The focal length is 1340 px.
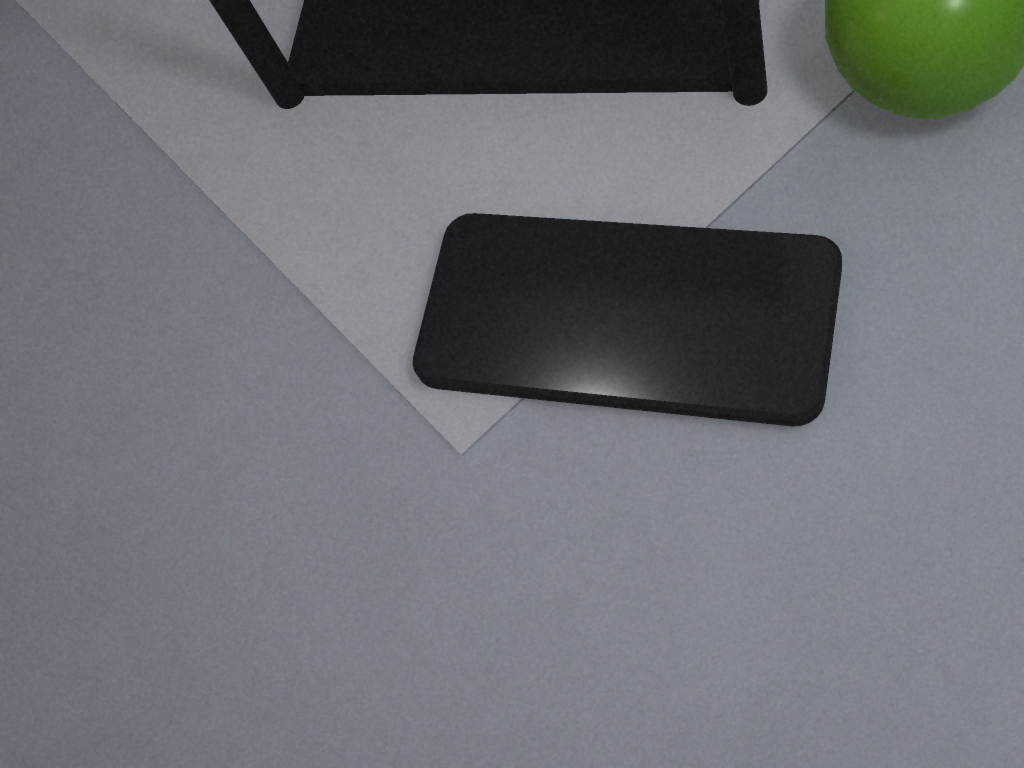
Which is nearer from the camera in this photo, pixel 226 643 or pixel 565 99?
pixel 226 643

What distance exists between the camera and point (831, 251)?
0.494 meters

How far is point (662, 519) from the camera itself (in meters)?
0.478

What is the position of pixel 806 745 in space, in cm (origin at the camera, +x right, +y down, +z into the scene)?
(9.6, 11.8, 43.6)

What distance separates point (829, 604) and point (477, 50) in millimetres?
274

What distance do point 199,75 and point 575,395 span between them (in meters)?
0.250

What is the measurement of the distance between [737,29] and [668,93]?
58 millimetres

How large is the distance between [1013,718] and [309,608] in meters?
0.245

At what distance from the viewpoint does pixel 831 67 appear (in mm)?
536

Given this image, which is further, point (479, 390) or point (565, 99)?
point (565, 99)

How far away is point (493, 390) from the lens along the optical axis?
1.657ft

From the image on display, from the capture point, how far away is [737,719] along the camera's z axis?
0.444 meters

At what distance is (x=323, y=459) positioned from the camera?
1.704 feet

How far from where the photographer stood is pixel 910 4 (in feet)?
1.512

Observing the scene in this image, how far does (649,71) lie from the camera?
1.786 ft

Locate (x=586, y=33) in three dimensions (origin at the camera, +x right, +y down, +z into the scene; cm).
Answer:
(3.1, -14.6, 56.0)

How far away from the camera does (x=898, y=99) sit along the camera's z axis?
0.484 metres

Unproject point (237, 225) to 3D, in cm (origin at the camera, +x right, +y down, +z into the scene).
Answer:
(-11.7, -6.8, 57.2)

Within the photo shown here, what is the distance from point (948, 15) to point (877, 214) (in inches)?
3.15

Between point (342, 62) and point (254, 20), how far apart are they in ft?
0.166

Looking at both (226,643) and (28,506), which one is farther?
(28,506)
